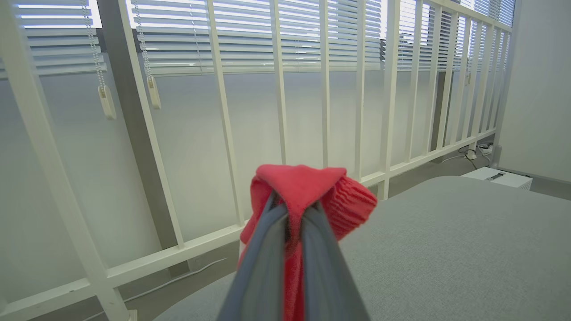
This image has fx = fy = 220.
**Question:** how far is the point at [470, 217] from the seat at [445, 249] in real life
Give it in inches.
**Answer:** ~5.5 inches

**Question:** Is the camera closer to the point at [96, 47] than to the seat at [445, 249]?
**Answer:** no

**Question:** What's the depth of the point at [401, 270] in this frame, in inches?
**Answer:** ~13.1 inches

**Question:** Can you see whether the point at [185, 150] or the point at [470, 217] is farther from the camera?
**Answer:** the point at [185, 150]

